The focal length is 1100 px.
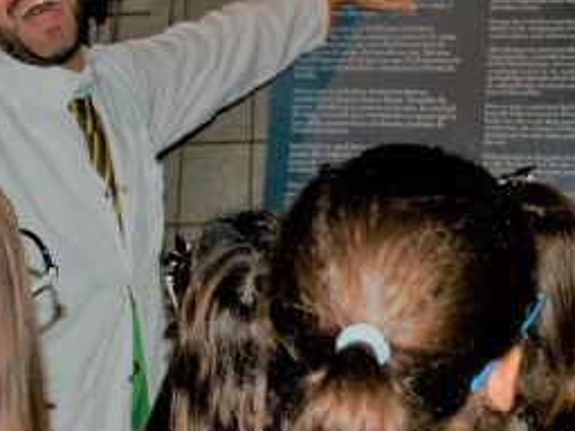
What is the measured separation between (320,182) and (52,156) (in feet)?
4.61

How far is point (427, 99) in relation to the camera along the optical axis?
99.3 inches

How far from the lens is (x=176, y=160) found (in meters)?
2.81

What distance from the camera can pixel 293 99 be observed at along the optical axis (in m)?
2.63

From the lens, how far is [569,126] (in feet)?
7.92

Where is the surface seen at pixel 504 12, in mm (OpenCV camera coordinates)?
(488, -458, 2463)

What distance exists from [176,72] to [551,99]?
845 millimetres

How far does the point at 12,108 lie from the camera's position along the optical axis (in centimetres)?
240

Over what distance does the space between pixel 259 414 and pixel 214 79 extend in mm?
1197

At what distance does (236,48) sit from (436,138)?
0.50 m

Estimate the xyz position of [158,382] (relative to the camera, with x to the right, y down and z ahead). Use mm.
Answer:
(-278, 361, 2385)

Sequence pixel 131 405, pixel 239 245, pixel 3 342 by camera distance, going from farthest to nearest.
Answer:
pixel 131 405 → pixel 239 245 → pixel 3 342

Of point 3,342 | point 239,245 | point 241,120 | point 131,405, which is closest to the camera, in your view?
point 3,342

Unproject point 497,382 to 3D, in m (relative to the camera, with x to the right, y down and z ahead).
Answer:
(0.21, 0.17, 1.09)

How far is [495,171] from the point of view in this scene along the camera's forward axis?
8.14 ft

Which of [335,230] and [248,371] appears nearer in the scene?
[335,230]

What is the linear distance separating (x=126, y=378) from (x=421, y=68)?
959 mm

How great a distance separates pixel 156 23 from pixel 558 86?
103cm

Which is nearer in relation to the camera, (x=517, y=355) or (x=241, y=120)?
(x=517, y=355)

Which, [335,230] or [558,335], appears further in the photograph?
[558,335]

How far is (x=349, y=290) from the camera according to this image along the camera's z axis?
994 millimetres

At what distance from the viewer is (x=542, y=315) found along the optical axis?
1.85m

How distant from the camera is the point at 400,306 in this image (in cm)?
98
